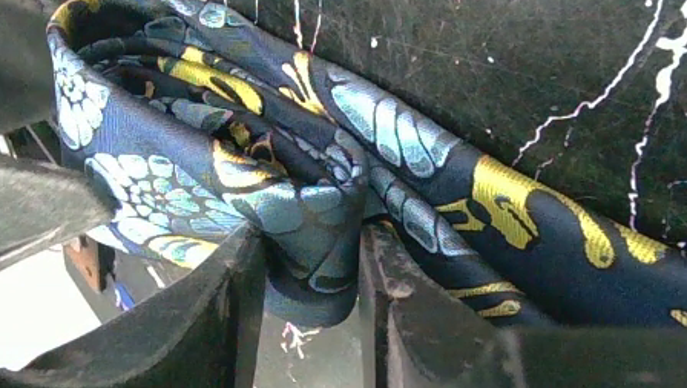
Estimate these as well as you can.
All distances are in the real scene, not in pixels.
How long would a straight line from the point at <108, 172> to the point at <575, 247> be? 0.099 meters
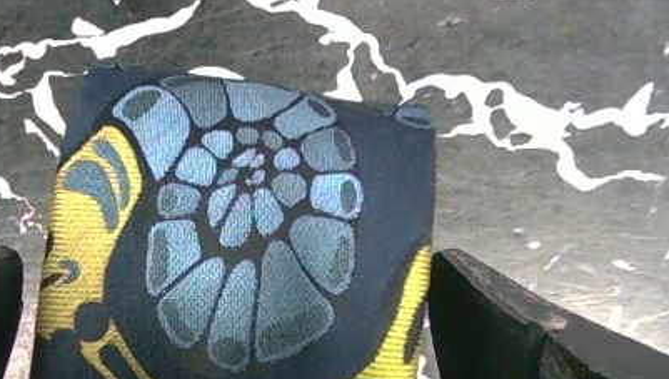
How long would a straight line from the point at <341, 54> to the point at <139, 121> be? 0.075 meters
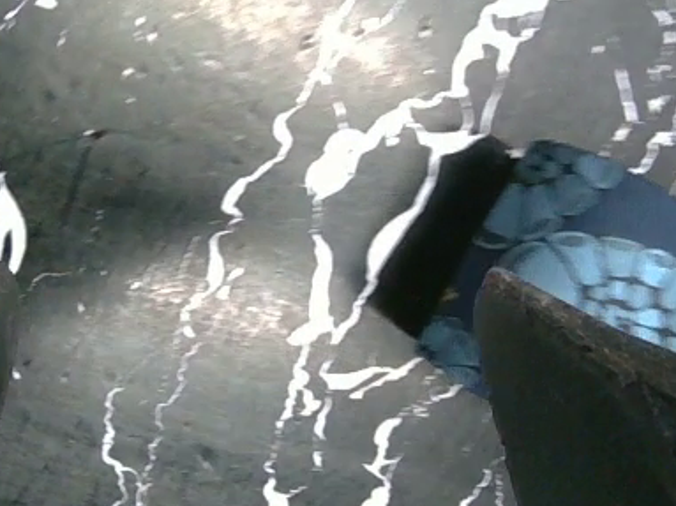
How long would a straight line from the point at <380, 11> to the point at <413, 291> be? 0.081 meters
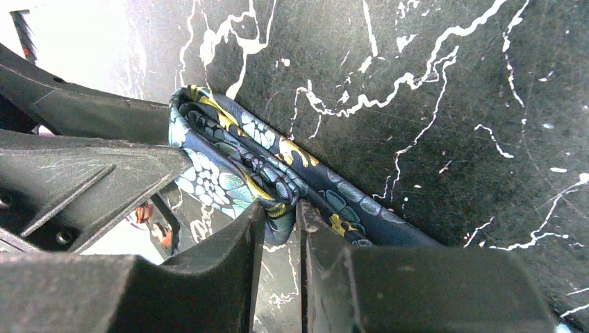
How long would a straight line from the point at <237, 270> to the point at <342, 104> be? 0.072 meters
